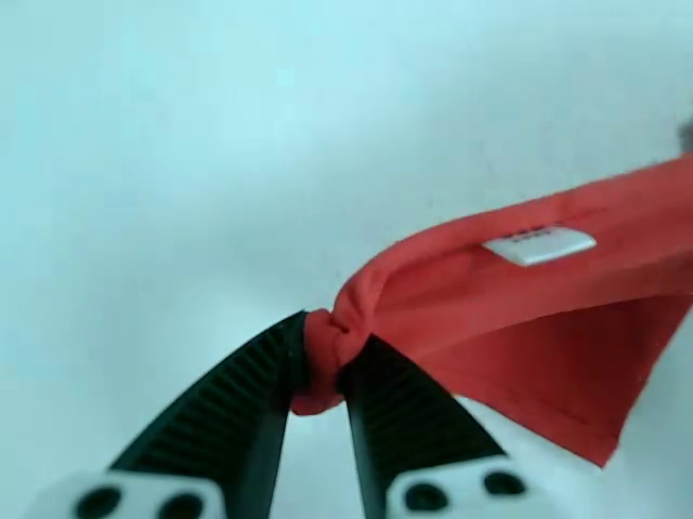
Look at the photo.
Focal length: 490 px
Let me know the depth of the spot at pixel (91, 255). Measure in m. 0.358 m
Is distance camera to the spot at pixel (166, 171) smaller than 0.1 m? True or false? false
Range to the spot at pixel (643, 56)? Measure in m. 0.279 m
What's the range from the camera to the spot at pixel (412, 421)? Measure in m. 0.092 m
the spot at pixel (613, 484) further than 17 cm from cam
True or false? true
